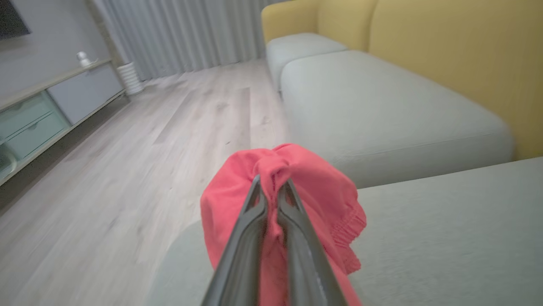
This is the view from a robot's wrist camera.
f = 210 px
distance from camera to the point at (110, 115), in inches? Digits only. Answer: 88.5
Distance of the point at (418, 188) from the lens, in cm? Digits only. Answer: 38.8
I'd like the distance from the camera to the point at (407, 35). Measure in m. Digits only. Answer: 0.992
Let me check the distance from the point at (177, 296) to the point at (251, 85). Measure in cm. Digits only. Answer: 223.2
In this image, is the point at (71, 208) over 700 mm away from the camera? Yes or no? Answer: Yes
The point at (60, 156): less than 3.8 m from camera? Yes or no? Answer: Yes
